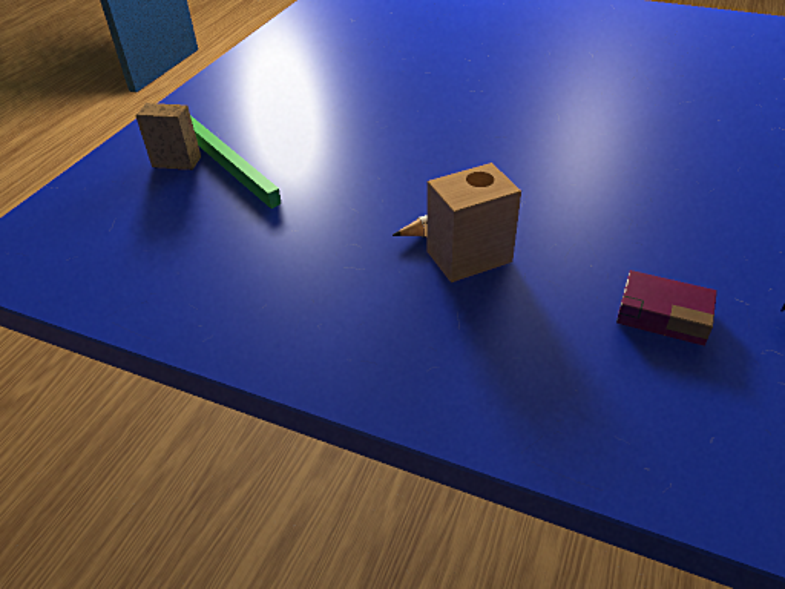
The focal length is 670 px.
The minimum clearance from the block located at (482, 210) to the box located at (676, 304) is 0.096 m.
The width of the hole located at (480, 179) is 0.023 m.
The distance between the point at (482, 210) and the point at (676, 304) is 0.165 m.
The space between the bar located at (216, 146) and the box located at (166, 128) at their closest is 0.009 m.
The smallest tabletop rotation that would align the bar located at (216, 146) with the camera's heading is 37°.
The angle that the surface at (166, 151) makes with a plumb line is 0°.
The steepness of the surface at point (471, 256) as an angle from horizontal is 90°.
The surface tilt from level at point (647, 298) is 0°.
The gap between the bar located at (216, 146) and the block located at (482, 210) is 0.159 m.
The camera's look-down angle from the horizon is 44°.
